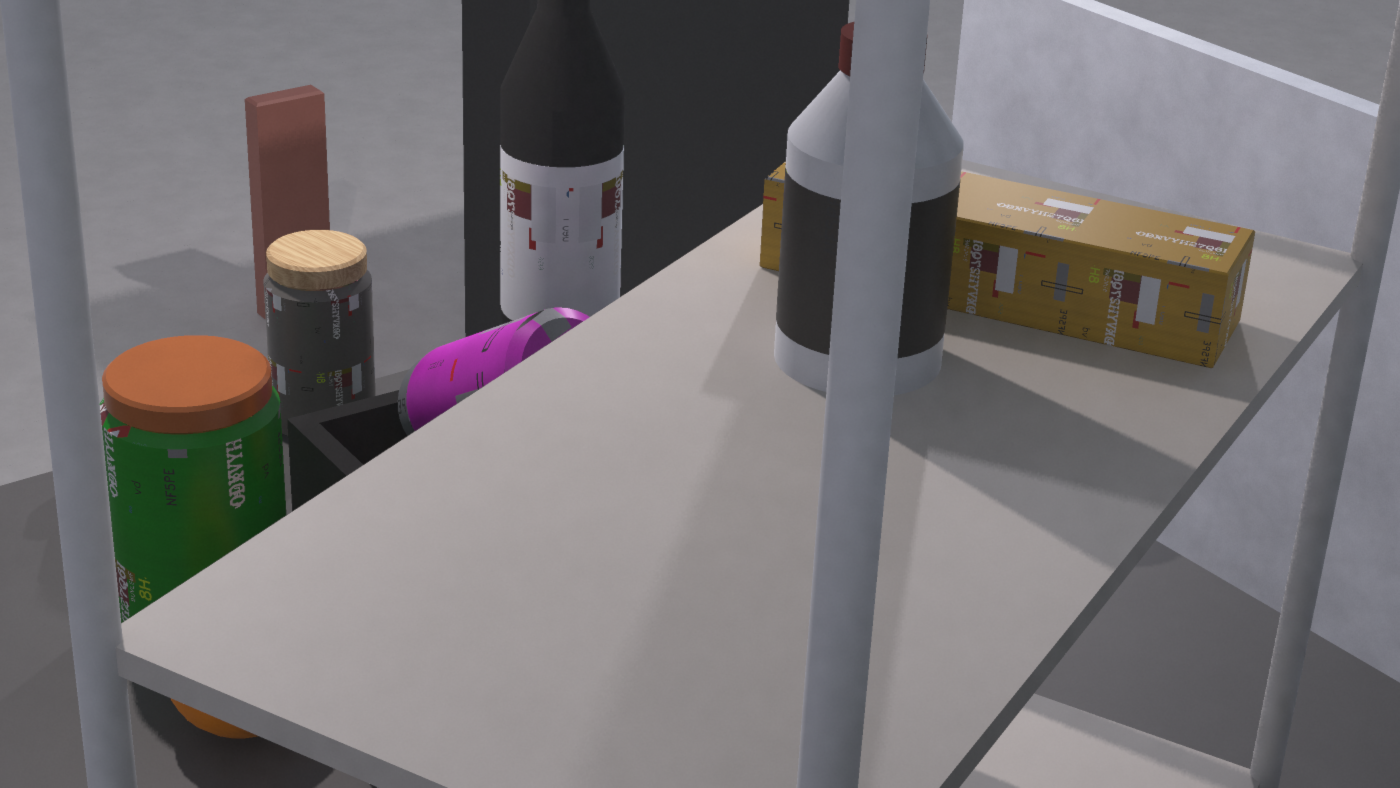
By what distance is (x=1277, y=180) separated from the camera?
141.3 cm

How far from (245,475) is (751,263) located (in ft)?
1.038

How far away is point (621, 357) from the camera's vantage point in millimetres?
813

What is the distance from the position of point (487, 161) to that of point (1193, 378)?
2076mm

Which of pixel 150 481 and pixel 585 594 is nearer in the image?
pixel 585 594

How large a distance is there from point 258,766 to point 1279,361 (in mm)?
512

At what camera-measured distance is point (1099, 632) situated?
1.169 m

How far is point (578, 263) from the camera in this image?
1354mm

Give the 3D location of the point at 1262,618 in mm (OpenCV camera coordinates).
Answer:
(304, 121, 1188)

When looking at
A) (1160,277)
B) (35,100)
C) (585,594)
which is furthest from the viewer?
(1160,277)

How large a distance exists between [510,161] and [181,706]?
43.8 cm

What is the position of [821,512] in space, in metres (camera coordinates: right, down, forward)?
(0.026, 0.026, 0.476)

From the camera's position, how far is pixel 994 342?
836 mm

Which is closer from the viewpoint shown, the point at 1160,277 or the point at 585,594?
the point at 585,594

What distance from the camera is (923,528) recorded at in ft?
2.338

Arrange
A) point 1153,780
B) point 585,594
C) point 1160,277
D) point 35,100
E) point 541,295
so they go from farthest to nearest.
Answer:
point 541,295 → point 1153,780 → point 1160,277 → point 585,594 → point 35,100

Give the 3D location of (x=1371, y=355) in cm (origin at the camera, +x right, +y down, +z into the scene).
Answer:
(42.5, -2.4, 138.9)

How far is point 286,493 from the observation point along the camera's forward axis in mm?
1263

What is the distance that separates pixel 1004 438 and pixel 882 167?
347 millimetres

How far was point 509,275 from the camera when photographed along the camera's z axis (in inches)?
54.06

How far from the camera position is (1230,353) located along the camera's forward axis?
2.743ft

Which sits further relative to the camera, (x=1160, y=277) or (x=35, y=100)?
(x=1160, y=277)

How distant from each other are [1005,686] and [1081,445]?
0.154m
